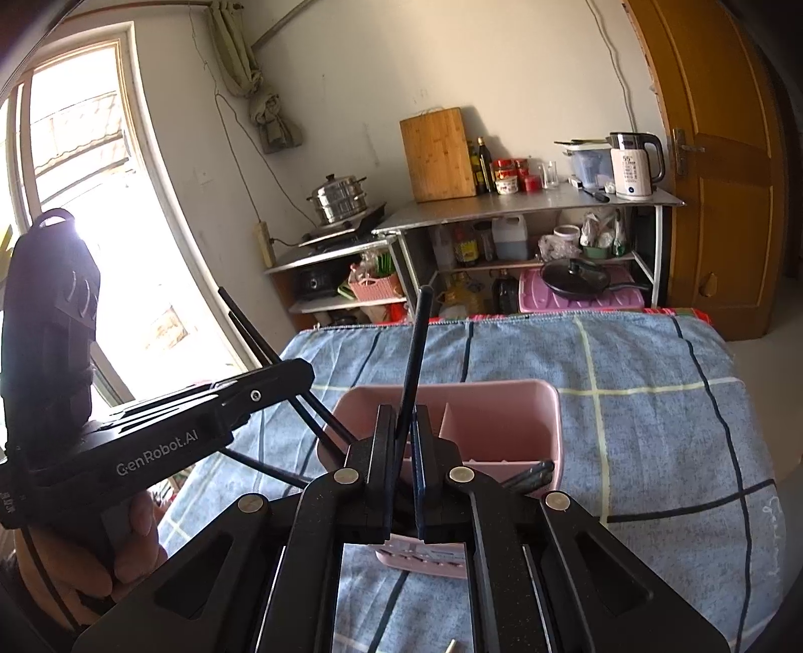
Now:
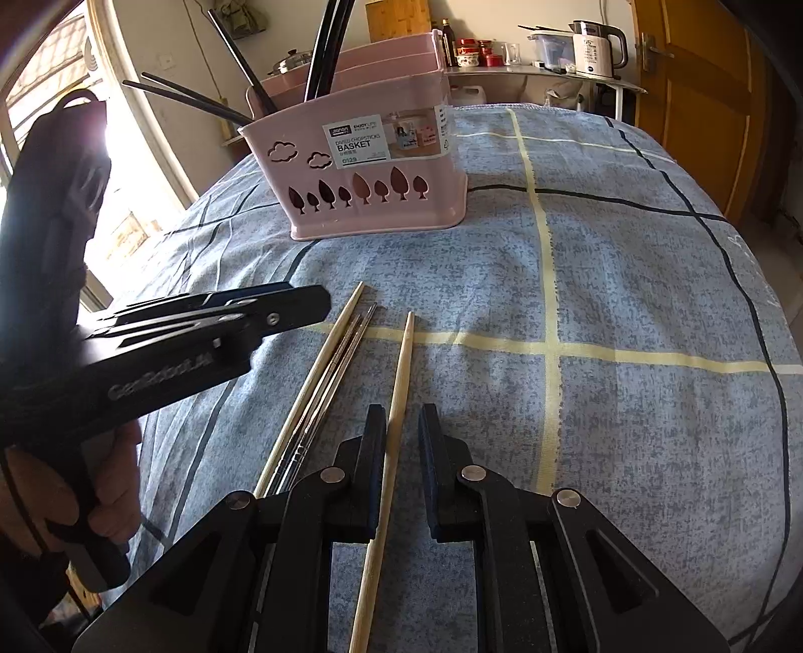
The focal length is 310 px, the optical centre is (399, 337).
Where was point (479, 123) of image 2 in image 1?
[553, 363]
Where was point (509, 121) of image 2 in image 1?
[583, 355]
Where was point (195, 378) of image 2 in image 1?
on the gripper
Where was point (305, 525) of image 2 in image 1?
on the gripper
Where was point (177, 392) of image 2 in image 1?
on the gripper
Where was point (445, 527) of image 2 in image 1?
on the gripper
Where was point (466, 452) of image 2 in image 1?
on the gripper
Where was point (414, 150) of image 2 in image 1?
hidden
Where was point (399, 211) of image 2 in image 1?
hidden
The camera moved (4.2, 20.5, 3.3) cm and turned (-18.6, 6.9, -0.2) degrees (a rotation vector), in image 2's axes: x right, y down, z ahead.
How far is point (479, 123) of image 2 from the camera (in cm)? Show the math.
Same point in image 1: (553, 363)
Lens distortion: too large to triangulate
Depth ≈ 33.7 cm
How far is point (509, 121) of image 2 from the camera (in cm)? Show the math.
Same point in image 1: (583, 355)
Lens distortion: too large to triangulate
Depth ≈ 33.0 cm
